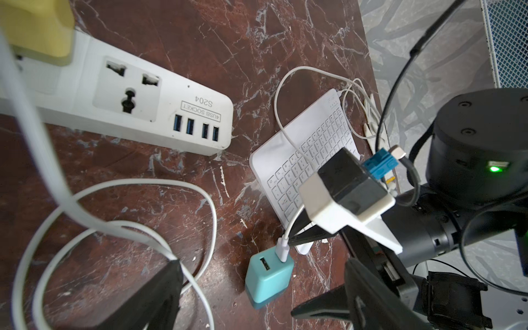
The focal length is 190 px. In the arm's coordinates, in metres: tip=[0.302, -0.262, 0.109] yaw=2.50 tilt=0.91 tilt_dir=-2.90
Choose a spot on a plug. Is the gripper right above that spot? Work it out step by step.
Plug: at (268, 275)
Where the gripper would land: (196, 239)
Error right in the picture ≈ 0.052 m
Error up in the picture ≈ -0.029 m
Picture right, in the arm's axes = (cos(yaw), sin(yaw)) = (cos(2.50), sin(2.50)) = (-0.801, 0.598)
Picture up, in the arm's axes = (-sin(yaw), cos(yaw)) = (-0.598, -0.801)
Move = error right × picture right + error up × picture up = 0.052 × (-0.801, 0.598) + (-0.029) × (-0.598, -0.801) = (-0.024, 0.054) m
New position = tip + move = (0.302, -0.262) + (-0.024, 0.054) = (0.278, -0.208) m
Distance to move = √((-0.024)² + 0.054²) = 0.059 m
Lined up (within 0.02 m)? 0.059 ≥ 0.02, so no
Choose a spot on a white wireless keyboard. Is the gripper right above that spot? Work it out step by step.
White wireless keyboard: at (318, 129)
Where the gripper would land: (196, 239)
Error right in the picture ≈ 0.190 m
Error up in the picture ≈ 0.141 m
Picture right, in the arm's axes = (cos(yaw), sin(yaw)) = (cos(2.50), sin(2.50)) = (-0.801, 0.598)
Picture up, in the arm's axes = (-sin(yaw), cos(yaw)) = (-0.598, -0.801)
Move = error right × picture right + error up × picture up = 0.190 × (-0.801, 0.598) + 0.141 × (-0.598, -0.801) = (-0.237, 0.001) m
New position = tip + move = (0.302, -0.262) + (-0.237, 0.001) = (0.065, -0.261) m
Distance to move = √((-0.237)² + 0.001²) = 0.237 m
Lined up (within 0.02 m)? 0.237 ≥ 0.02, so no
